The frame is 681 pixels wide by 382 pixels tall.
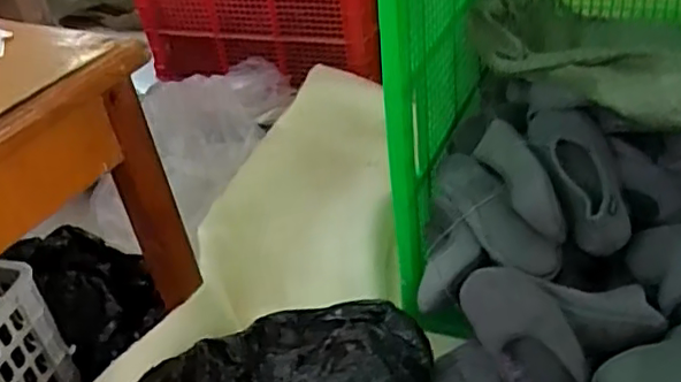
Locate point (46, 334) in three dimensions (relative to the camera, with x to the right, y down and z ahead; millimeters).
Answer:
(-409, 199, 962)

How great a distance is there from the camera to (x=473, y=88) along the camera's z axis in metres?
1.13

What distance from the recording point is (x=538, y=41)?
111.4 centimetres

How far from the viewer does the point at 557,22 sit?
1135 mm

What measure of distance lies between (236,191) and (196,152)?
0.728 ft

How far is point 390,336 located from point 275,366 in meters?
0.14

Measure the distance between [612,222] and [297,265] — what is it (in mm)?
565

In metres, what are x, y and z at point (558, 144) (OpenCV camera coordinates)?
(0.295, -0.063, 0.936)

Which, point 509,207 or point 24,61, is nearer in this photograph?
point 24,61

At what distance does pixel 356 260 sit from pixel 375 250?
0.04 metres

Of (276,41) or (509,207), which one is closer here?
(509,207)

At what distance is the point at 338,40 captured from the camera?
1.62 m

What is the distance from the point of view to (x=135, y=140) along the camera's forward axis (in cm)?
78.5

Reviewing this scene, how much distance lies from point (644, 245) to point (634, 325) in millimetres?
124

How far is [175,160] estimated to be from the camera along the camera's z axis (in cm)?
142.9

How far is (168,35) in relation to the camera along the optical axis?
185.9 centimetres

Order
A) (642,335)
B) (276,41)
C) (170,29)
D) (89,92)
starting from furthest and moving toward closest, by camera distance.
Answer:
(170,29)
(276,41)
(642,335)
(89,92)

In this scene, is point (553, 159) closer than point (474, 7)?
Yes

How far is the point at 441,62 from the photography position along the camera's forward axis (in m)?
0.99

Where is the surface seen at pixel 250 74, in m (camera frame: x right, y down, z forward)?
(-0.209, -0.270, 1.601)

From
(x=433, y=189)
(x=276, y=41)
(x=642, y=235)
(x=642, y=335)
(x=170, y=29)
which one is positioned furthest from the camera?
(x=170, y=29)

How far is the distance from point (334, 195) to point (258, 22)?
56.5cm

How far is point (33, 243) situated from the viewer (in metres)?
1.09
